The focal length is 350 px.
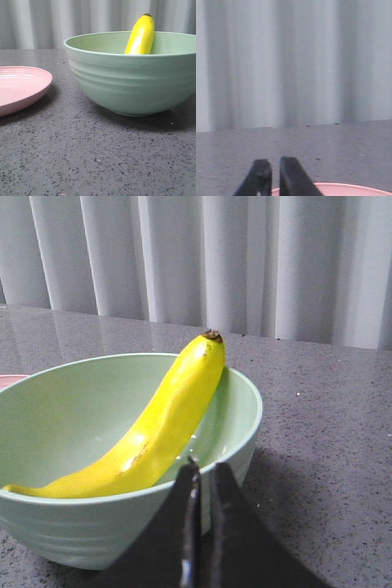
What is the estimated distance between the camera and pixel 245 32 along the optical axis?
0.679 meters

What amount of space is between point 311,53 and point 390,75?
0.606 ft

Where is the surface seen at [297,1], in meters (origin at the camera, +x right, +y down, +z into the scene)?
(0.006, -0.187, 0.691)

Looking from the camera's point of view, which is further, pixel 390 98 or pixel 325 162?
pixel 390 98

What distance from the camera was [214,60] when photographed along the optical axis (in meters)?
0.674

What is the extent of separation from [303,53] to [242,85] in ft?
0.461

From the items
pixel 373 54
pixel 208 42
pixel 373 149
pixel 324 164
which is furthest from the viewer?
pixel 373 54

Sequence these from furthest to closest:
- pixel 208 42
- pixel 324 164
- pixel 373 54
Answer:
pixel 373 54 > pixel 208 42 > pixel 324 164

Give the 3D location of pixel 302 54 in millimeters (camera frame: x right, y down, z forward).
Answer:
(17, -90, 721)

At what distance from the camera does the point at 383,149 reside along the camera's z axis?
59.7 cm

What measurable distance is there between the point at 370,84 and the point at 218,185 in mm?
442

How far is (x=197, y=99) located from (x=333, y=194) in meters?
0.389

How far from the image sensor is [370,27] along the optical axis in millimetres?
740

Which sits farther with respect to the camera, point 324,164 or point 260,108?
point 260,108

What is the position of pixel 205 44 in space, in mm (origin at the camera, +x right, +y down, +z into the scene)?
(-168, -100, 657)

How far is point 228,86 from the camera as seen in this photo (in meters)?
0.693

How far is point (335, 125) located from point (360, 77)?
4.60 inches

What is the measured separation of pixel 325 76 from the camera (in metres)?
0.745

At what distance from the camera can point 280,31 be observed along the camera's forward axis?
69.7cm

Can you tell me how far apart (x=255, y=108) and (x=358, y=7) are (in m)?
0.290

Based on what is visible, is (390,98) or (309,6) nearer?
(309,6)

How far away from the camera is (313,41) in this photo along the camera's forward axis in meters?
0.721

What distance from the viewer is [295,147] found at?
0.605 m
